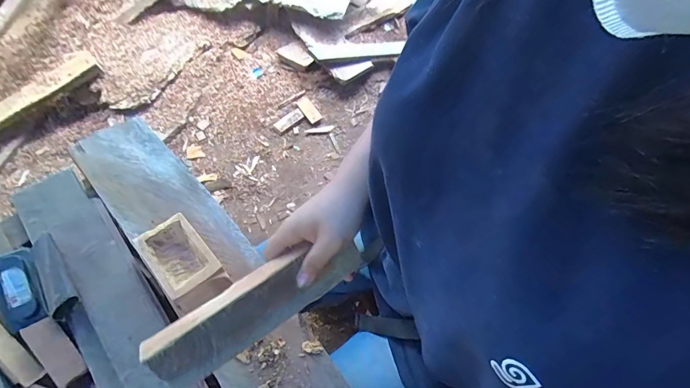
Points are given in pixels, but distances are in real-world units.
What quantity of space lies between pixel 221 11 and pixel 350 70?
65.1cm

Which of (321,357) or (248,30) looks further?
(248,30)

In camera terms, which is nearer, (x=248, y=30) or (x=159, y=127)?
(x=159, y=127)

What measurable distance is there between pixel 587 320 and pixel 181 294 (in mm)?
387

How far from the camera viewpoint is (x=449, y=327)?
0.826 ft

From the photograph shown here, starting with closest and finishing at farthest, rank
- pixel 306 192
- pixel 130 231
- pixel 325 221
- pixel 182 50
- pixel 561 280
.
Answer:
pixel 561 280, pixel 325 221, pixel 130 231, pixel 306 192, pixel 182 50

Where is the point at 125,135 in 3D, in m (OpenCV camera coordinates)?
(-0.354, -0.095, 0.588)

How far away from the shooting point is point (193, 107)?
1468 mm

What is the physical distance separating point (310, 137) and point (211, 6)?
2.524ft

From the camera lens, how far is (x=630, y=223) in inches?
6.03

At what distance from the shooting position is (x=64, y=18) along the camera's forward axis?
1504 mm

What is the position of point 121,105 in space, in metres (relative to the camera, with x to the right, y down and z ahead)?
(-0.864, -0.341, 1.411)

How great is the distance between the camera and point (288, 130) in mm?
1461

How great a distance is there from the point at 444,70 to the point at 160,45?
5.438ft

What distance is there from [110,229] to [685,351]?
57.1 cm

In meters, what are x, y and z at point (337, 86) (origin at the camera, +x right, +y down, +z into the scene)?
(-0.033, -0.457, 1.558)

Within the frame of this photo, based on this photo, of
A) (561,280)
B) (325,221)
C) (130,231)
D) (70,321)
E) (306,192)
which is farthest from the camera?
(306,192)

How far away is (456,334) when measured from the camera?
24.2cm

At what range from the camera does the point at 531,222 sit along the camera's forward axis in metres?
0.183

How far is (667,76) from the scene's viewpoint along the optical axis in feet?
0.456

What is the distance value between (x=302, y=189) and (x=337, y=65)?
0.555 meters

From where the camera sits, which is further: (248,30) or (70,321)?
(248,30)

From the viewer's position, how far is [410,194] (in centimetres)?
26.2
